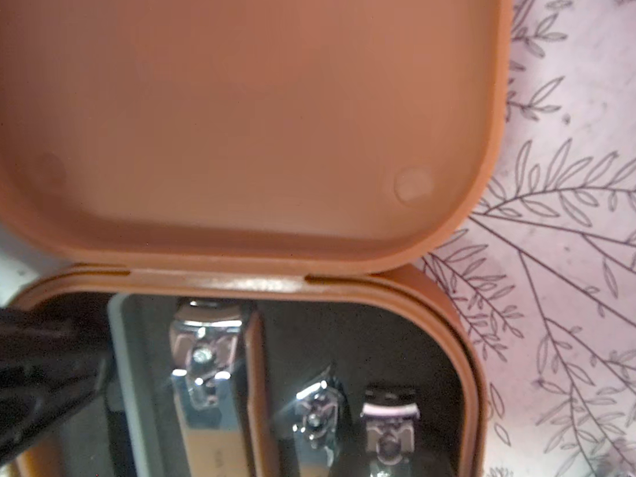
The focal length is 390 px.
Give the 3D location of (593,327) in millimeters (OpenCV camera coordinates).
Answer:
(69, 21, 86)

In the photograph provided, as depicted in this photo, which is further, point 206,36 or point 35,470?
point 35,470

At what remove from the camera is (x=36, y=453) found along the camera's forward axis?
0.105 metres

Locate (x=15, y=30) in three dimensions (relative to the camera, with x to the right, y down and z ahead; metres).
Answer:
(-0.059, -0.039, 0.091)

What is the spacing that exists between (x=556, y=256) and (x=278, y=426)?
0.077 metres

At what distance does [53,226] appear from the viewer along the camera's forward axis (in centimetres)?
9.3

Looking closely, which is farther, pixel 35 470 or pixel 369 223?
pixel 35 470

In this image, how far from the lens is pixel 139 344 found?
0.097m

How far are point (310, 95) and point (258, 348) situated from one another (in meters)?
0.053

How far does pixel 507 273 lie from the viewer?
0.288ft

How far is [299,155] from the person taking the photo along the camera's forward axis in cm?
8.5

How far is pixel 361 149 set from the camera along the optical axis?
8.3 cm

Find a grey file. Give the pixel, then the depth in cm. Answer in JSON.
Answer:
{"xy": [137, 437], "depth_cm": 10.2}

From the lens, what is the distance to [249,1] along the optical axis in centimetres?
8.1

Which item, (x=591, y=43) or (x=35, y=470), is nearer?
(x=591, y=43)

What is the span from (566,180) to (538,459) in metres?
0.073

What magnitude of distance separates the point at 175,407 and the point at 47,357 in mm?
28

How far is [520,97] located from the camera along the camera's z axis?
0.253 feet

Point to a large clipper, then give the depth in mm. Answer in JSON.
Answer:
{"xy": [218, 437], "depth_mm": 93}
